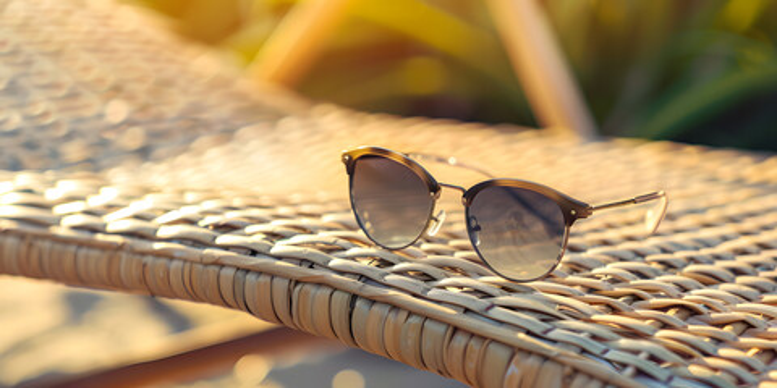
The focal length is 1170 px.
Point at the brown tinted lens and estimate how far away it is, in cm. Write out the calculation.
Position in the image: (517, 231)
Edge pixels: (473, 199), (556, 261)
Size in the image = √((556 - 473)² + (261 - 199)²) = 104 px
True size ≈ 5.4 cm
Distance = focal length · true size / size in the image = 1170 · 5.4 / 104 = 60.8 cm
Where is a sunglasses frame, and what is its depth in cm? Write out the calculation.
Position in the image: (471, 193)
Edge pixels: (348, 177), (656, 225)
Size in the image = √((656 - 348)² + (225 - 177)²) = 312 px
True size ≈ 15.9 cm
Distance = focal length · true size / size in the image = 1170 · 15.9 / 312 = 59.6 cm
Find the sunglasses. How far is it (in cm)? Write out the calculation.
Position in the image: (491, 212)
Edge pixels: (352, 189), (653, 231)
Size in the image = √((653 - 352)² + (231 - 189)²) = 304 px
True size ≈ 16.1 cm
Distance = focal length · true size / size in the image = 1170 · 16.1 / 304 = 62.0 cm
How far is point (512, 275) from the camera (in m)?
0.594
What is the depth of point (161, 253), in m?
0.637
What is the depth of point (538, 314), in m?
0.554
